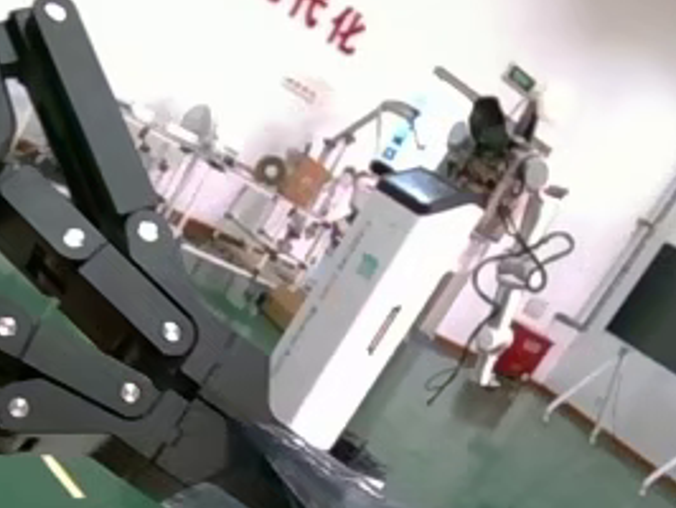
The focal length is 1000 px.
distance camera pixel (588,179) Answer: Around 321.0 in.
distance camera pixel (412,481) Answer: Around 168.4 in.
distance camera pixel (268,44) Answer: Around 264.5 in.
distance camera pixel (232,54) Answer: Around 260.6 in.
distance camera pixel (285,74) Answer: Around 268.9 in.
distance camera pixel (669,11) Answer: Around 321.0 in.
